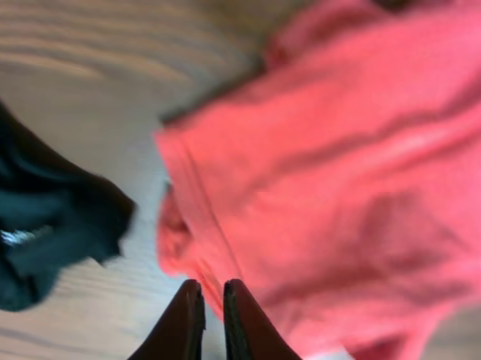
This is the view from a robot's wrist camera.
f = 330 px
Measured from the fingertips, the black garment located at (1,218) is 21.0 cm away.
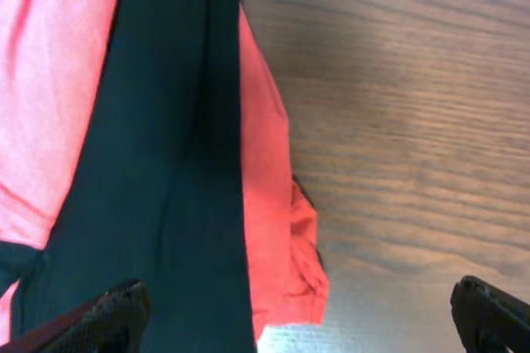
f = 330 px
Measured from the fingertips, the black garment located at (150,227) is 14.3 cm away.
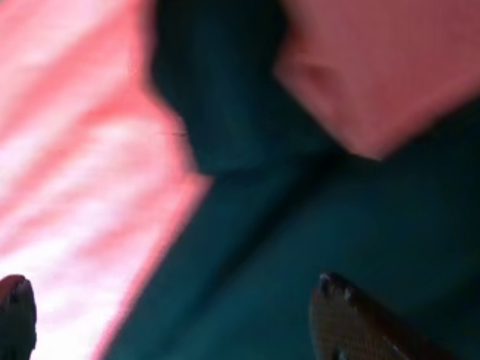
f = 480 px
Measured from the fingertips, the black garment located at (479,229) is 10.7 cm away.
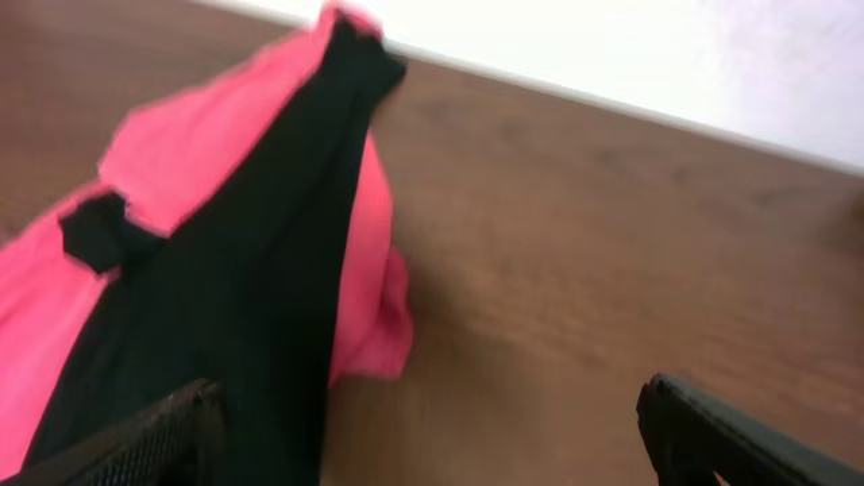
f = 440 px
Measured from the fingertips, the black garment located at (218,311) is 23.5 cm away.
